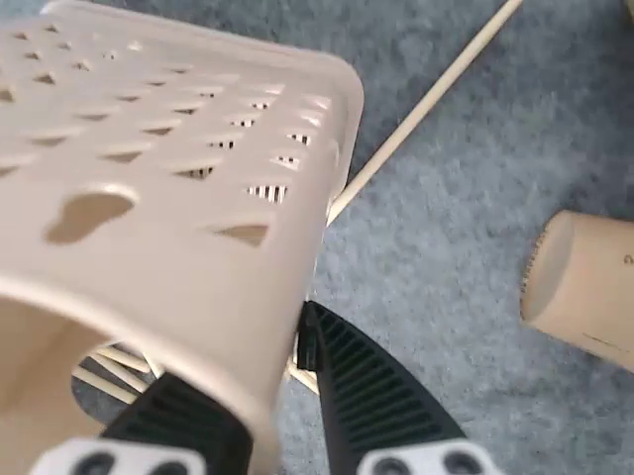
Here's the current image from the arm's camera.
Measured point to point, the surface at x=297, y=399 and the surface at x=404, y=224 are 4.5 inches apart.
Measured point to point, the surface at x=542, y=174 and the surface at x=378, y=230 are 3.2 inches apart.
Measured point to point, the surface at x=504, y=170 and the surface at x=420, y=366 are 4.3 inches apart.
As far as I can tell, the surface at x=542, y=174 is 8.4 inches from the camera.
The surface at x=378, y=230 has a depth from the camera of 8.9 inches.
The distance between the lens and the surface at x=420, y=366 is 9.5 inches.
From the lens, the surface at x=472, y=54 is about 8.1 inches away.
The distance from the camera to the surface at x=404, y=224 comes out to 8.8 inches.
